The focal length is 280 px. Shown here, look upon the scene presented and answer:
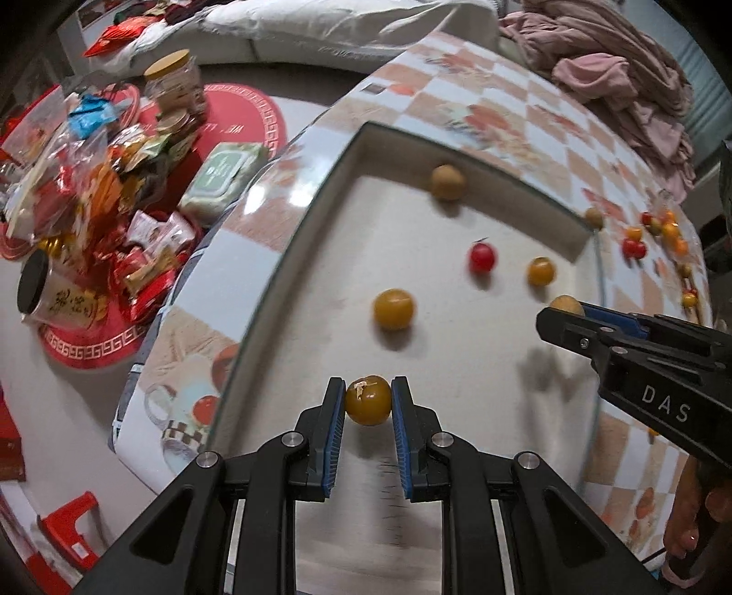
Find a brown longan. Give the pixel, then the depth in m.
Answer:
(447, 182), 0.177 m

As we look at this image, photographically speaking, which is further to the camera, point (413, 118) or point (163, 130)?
point (163, 130)

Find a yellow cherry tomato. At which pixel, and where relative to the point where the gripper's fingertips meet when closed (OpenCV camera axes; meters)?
(368, 402), offset (0.000, 0.002, -0.018)

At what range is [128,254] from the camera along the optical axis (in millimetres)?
296

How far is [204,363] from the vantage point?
147mm

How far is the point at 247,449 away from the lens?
0.432 feet

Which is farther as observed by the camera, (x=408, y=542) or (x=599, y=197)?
(x=599, y=197)

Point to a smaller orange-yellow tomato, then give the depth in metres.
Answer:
(541,270), 0.169 metres

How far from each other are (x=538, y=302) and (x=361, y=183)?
0.513 feet

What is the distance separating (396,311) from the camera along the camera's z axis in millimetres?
144

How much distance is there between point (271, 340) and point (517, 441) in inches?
6.40

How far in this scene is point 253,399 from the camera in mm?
140

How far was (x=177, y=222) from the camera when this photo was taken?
31.8 centimetres

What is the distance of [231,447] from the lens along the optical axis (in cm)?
13.0

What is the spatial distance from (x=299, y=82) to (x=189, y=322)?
1.412m

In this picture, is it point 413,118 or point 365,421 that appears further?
point 413,118

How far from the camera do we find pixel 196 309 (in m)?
0.156

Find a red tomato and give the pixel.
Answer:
(482,256)

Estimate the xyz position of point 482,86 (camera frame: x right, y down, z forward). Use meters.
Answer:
(0.156, -0.310, 0.271)

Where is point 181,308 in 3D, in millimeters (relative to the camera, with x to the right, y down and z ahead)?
(-122, -3, 155)

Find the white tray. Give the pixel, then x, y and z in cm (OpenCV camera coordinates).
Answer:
(350, 154), at (-1.3, -10.8, 17.1)

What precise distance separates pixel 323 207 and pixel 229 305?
84 millimetres
